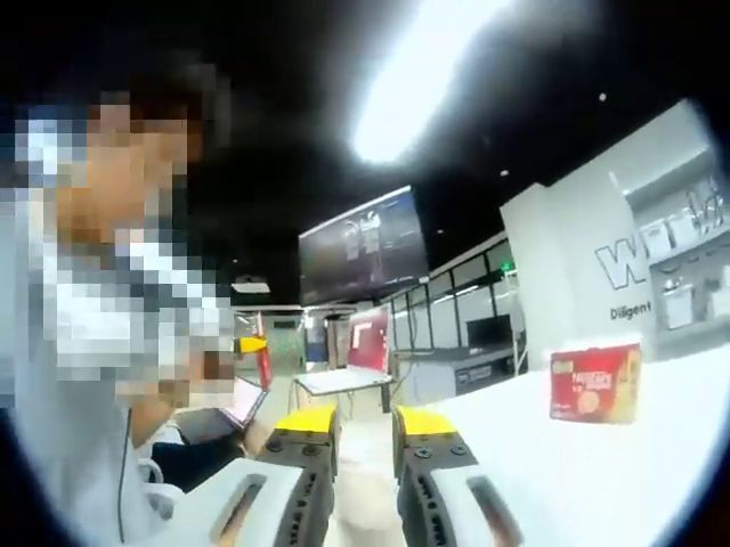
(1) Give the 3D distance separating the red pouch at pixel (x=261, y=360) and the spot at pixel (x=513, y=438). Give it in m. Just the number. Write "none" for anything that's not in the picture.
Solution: 0.5
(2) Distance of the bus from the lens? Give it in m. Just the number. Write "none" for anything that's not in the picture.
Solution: none
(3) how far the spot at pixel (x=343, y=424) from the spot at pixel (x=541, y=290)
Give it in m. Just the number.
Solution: 2.5
